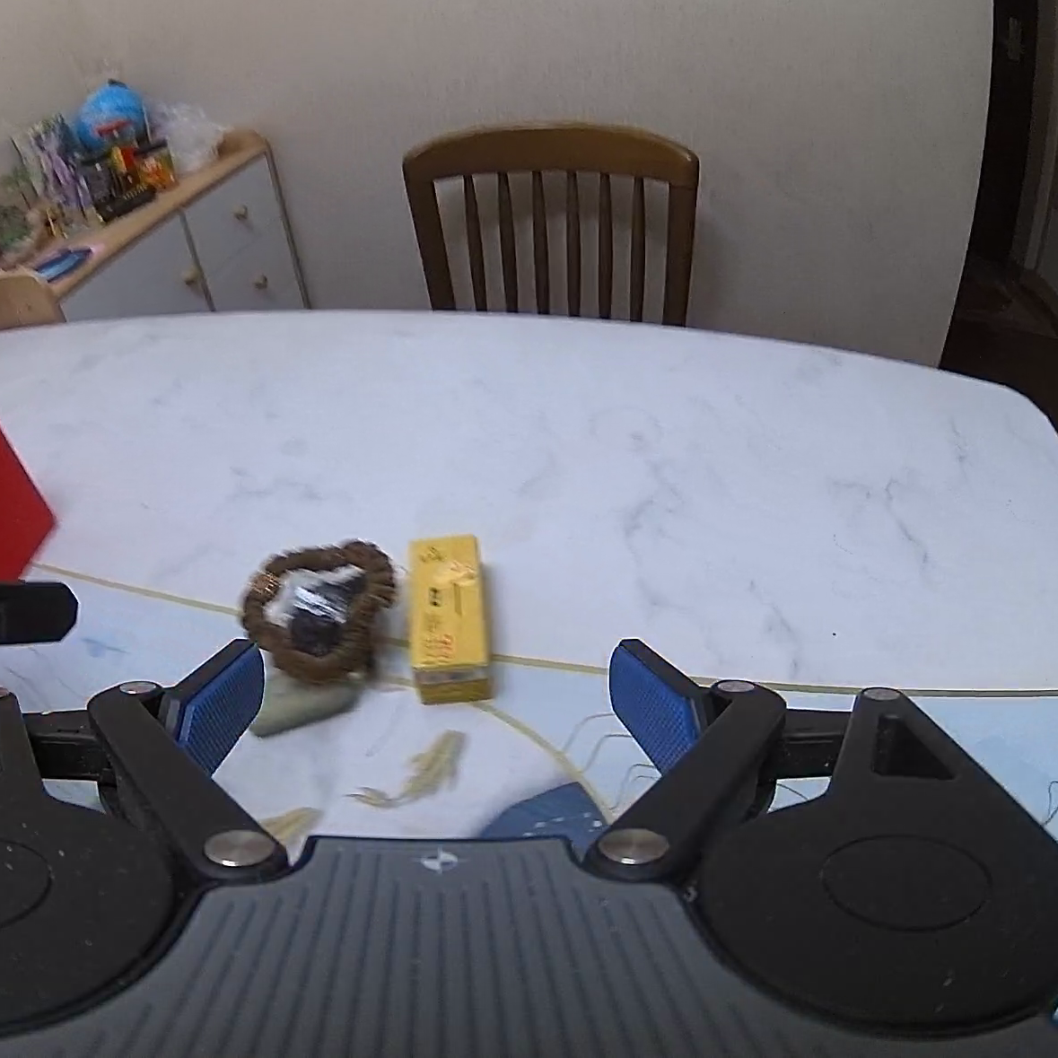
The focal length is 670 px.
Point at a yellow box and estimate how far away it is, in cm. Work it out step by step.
Location: (450, 619)
Edges: (441, 537), (454, 703)
Span in pixels = sqrt((454 - 441)^2 + (703 - 537)^2) = 167 px
Real span: about 7.5 cm
Depth = focal length * real span / span in pixels = 670 * 7.5 / 167 = 30.1 cm
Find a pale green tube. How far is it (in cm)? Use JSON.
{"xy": [301, 709], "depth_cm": 27.2}
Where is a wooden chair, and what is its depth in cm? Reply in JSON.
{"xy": [552, 149], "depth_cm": 88.9}
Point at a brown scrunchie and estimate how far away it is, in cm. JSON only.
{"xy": [319, 615], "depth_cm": 28.7}
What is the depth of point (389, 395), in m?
0.454
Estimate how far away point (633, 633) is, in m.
0.290
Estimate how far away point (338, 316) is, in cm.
55.1
